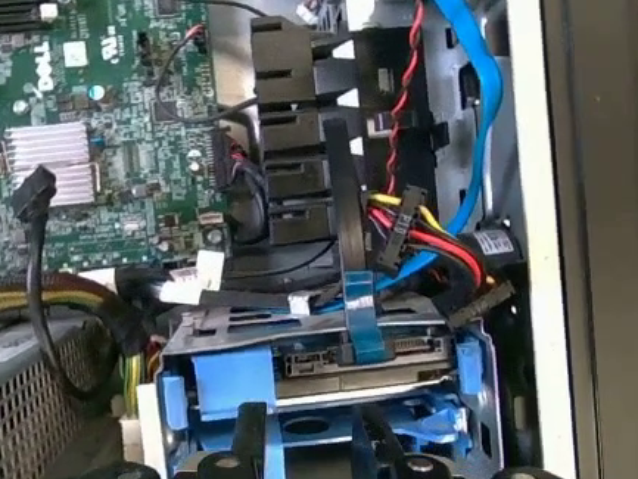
* **the spot at pixel (41, 382) depth:** 0.234 meters
* **point-to-point distance the spot at pixel (551, 189)–the disk @ (313, 364):** 0.098 meters
* **the spot at pixel (495, 398) → the spot at pixel (130, 158) length:** 0.228 meters
* **estimated 3D distance, the spot at pixel (102, 347) to the spot at pixel (208, 165):** 0.117 meters
* **the disk @ (313, 364) depth estimate:** 0.204 meters
* **3D distance between the spot at pixel (338, 420) and the spot at pixel (41, 382):** 0.126 meters
